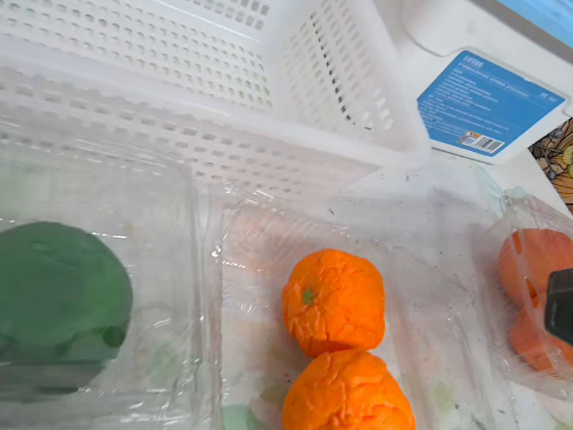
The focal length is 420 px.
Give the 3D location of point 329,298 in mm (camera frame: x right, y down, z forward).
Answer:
(25, 47, 250)

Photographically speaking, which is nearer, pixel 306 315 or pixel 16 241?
pixel 16 241

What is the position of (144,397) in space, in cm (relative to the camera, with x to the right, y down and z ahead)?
(-7.1, 8.6, 20.9)

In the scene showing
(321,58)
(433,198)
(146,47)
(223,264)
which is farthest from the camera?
(433,198)

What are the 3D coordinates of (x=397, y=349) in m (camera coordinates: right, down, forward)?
(0.082, 0.093, 0.307)

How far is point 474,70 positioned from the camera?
0.413 meters

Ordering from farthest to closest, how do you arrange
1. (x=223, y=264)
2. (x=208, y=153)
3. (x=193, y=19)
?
(x=193, y=19) → (x=223, y=264) → (x=208, y=153)

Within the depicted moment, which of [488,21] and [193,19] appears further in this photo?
[193,19]

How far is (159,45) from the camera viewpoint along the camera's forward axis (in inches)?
14.12

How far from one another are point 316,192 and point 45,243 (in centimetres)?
17.4

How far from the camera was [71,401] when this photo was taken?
19.3cm

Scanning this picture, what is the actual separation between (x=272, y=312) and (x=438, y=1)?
0.268 metres

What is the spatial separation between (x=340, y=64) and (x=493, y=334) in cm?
25.6

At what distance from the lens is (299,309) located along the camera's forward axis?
260 mm

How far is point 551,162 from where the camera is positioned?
0.721m

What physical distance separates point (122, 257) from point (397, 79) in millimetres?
218

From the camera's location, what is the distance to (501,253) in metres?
0.425

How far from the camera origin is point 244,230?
29.7 cm

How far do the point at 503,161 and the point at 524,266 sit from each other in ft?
0.806

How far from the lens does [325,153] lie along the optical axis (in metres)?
0.227

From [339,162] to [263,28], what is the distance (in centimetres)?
23.0

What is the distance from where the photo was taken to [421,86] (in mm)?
418

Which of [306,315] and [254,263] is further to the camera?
[254,263]
